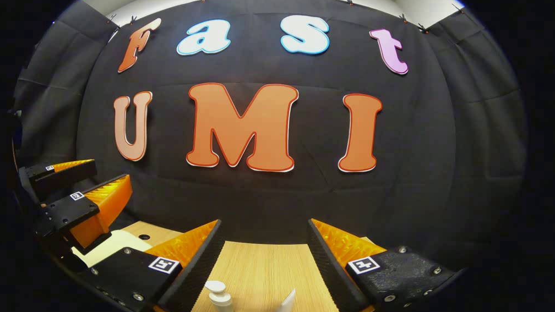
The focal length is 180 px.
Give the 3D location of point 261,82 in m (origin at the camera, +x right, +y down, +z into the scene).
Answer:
(-0.047, -0.264, 0.513)

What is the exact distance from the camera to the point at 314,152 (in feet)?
1.810

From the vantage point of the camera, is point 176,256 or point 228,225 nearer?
point 176,256

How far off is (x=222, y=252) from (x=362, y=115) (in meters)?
0.756

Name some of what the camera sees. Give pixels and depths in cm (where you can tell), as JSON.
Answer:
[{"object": "suitcase", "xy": [116, 244]}, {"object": "white tube", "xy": [285, 306]}, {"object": "white pump bottle", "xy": [219, 299]}, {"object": "table", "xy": [262, 266], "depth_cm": 49.7}]

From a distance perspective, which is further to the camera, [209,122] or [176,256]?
[209,122]

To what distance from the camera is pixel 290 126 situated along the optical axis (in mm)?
535

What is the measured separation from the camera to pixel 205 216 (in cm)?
59.9

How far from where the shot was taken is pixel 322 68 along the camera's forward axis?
0.510 m

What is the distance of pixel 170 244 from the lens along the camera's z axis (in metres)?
0.090

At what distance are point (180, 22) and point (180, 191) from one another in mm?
819

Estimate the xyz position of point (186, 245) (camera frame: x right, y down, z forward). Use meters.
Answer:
(-0.059, 0.070, 0.094)

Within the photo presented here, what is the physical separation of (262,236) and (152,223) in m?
0.513

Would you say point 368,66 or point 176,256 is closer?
point 176,256

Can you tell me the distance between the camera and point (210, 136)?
0.532 m

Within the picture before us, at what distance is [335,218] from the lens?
0.606 meters

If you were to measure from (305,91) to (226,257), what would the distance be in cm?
71.2

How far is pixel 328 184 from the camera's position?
0.574 metres
